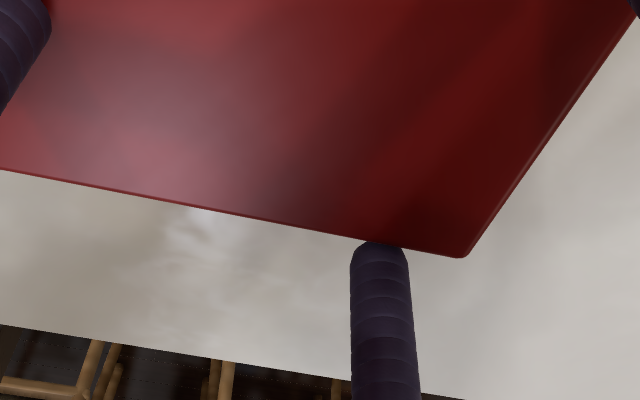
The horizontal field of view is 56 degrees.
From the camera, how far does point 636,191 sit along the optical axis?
249mm

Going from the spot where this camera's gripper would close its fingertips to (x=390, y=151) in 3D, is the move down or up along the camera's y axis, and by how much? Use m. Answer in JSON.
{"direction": "down", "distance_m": 0.019}

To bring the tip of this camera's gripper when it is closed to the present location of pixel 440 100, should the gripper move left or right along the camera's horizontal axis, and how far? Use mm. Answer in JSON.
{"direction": "right", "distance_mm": 26}

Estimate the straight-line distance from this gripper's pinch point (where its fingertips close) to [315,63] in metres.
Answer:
0.01

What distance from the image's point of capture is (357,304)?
0.531 feet

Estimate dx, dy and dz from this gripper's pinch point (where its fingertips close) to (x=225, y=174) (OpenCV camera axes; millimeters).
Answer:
(-24, 24, 13)

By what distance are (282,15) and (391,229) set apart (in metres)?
0.07

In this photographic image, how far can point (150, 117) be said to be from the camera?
0.454 ft

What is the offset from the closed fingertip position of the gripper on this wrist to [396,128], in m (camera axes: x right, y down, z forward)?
(0.017, 0.014, 0.001)

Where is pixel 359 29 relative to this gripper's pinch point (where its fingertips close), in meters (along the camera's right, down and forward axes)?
(0.008, -0.004, -0.016)

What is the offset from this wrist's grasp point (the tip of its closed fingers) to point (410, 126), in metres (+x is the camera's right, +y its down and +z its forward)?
(0.020, 0.014, 0.001)

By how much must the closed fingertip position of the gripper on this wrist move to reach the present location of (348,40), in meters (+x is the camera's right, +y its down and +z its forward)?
(0.005, -0.002, -0.015)

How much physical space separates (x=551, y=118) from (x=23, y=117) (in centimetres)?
12.0

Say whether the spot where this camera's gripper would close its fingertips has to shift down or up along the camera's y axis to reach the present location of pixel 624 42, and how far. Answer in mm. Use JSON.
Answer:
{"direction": "up", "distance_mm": 22}

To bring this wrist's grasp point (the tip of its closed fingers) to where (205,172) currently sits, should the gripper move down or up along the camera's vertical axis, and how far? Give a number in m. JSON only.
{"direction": "down", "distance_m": 0.024}

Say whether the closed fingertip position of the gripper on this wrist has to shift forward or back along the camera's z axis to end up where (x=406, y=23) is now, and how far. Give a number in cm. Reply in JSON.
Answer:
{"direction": "back", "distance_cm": 1.8}

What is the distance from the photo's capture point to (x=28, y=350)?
79.06 inches

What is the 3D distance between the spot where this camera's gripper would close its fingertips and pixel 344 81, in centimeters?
1.0

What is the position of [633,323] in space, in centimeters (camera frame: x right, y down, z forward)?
(16.4, 6.5, 31.7)

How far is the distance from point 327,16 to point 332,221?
60mm
